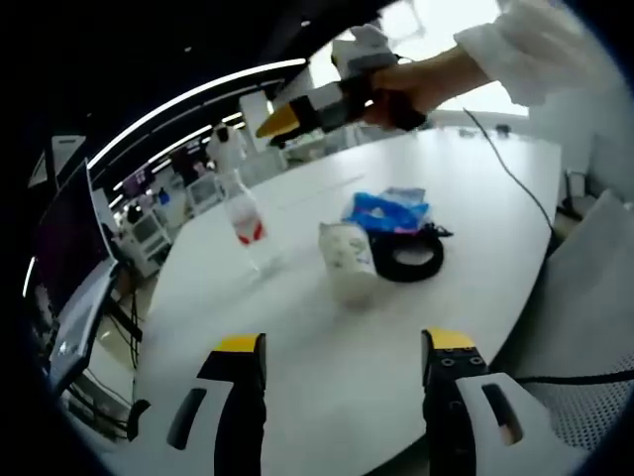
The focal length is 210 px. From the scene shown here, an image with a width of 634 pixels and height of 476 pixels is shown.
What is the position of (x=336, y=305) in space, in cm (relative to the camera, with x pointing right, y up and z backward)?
(0.0, -7.6, -25.4)

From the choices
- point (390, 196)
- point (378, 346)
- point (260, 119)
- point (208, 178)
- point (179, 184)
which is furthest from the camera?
point (260, 119)

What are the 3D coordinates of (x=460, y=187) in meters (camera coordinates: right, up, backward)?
(0.302, 0.138, -0.438)

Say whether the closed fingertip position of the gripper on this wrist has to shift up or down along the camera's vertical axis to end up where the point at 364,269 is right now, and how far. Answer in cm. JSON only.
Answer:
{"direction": "up", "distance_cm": 2.4}

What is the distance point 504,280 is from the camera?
201 mm

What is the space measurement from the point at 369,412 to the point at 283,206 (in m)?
0.578

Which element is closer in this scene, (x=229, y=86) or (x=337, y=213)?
(x=337, y=213)

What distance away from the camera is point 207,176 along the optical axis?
2215 millimetres

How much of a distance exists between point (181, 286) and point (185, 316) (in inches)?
5.19

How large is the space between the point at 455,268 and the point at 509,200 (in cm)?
27.1

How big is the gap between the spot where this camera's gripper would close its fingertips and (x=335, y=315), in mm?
122

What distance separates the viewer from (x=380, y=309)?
0.758ft

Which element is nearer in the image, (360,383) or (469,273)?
(360,383)

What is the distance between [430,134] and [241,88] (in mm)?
4984

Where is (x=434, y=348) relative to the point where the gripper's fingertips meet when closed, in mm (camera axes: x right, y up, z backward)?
(49, 1, 40)

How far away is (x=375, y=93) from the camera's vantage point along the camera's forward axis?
189mm

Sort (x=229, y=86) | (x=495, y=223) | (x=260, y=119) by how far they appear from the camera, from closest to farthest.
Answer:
(x=495, y=223) < (x=229, y=86) < (x=260, y=119)

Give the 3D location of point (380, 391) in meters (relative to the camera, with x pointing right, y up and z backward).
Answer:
(0.039, -0.131, -0.152)

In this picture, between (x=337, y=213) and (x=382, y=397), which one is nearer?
(x=382, y=397)

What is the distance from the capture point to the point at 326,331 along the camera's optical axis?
224 mm

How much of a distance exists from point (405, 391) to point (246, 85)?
231.71 inches

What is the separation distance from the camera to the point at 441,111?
1998mm

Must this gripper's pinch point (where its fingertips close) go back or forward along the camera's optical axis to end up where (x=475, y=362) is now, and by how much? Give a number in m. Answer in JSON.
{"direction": "back", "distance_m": 0.057}

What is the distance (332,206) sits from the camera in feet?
1.698

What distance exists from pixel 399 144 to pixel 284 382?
1212 mm

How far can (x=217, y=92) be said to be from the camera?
3.367 meters

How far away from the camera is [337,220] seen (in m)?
0.446
